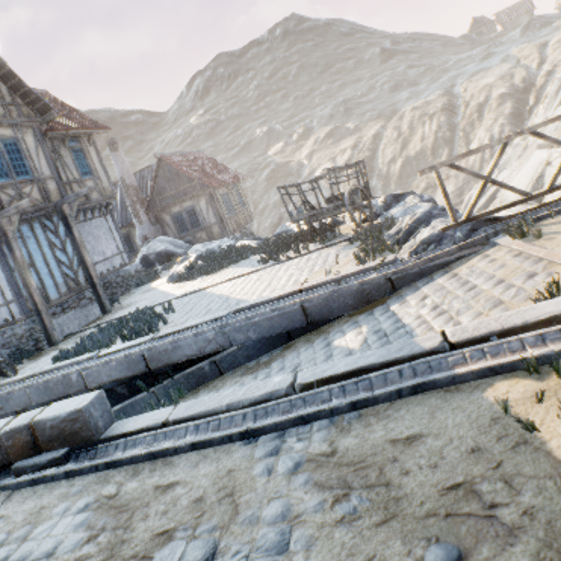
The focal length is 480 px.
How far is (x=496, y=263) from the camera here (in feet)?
21.6

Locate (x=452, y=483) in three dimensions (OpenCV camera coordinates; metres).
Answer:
(0.98, 1.16, 3.11)

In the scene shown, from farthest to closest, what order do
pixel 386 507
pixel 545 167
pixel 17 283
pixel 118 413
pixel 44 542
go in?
pixel 545 167 → pixel 17 283 → pixel 118 413 → pixel 44 542 → pixel 386 507

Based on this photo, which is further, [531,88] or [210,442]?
[531,88]

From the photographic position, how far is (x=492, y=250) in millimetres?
7097

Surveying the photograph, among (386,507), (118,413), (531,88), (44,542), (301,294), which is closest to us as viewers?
(386,507)

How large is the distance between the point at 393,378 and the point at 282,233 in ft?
39.3

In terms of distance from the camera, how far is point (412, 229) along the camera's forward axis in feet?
31.1

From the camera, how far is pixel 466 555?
262 centimetres

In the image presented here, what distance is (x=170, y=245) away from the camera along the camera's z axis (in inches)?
975

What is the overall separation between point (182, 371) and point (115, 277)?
1177 centimetres

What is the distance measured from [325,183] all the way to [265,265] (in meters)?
48.6

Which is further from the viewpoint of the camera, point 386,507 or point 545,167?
point 545,167

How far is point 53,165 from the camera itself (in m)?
15.6

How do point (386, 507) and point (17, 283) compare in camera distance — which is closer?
point (386, 507)

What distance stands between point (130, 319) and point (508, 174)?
37664 millimetres

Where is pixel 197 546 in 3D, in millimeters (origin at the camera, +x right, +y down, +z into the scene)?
(-568, 1723, 3334)

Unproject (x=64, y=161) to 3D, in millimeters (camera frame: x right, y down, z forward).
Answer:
(-8539, -4726, 17805)

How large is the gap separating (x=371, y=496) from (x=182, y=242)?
24373 millimetres

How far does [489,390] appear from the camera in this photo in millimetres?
3890

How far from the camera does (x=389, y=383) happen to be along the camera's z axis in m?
4.45

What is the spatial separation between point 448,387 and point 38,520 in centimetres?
373

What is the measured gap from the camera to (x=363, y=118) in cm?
7289
